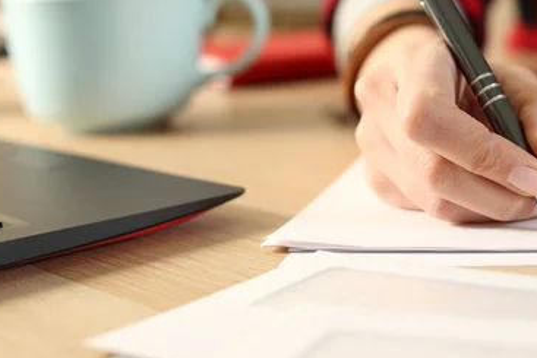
nearer the camera? the blue ceramic mug or the black pen seen at (460, 43)
Tell me briefly.
It looks like the black pen is nearer.
